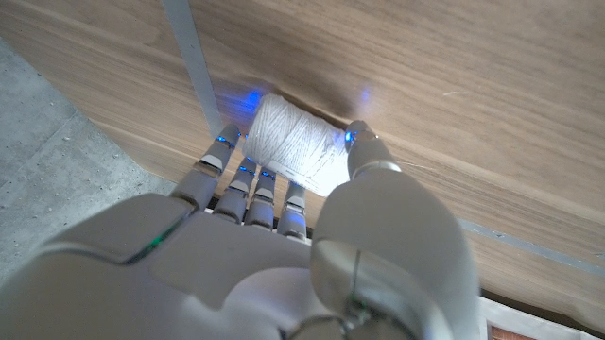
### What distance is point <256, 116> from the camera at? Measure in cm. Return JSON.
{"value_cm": 13.7}

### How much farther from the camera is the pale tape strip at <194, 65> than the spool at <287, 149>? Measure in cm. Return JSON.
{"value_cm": 2.4}

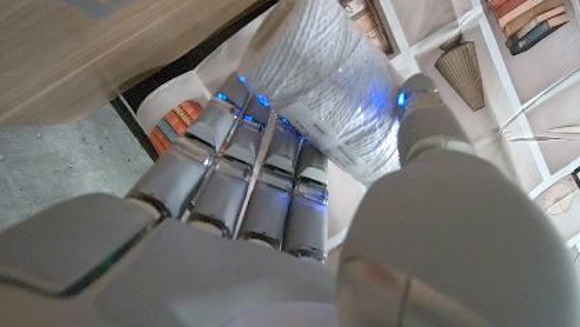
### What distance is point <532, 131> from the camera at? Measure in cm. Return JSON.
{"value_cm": 57.5}

